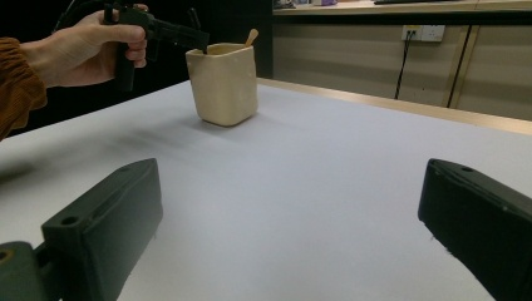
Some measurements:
is the cup thinner than 0.049 meters across
Answer: No
Give me the depth of the cup. Tell me briefly.
Answer: I'd say 0.379 meters.
